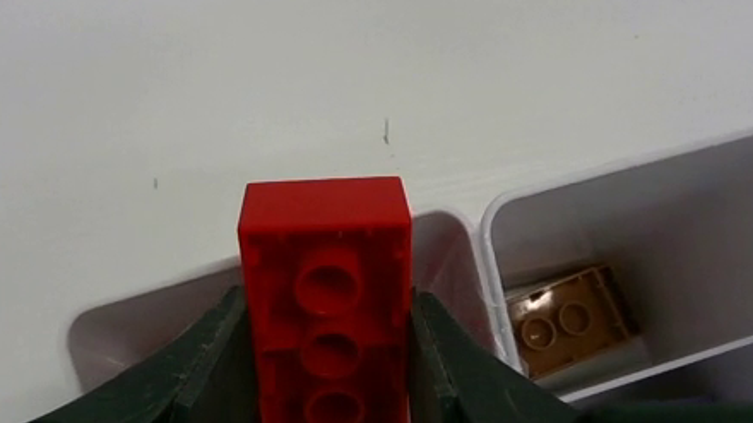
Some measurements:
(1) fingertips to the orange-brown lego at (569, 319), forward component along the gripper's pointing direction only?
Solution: 5.7 centimetres.
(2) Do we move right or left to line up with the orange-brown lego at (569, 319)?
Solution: Right.
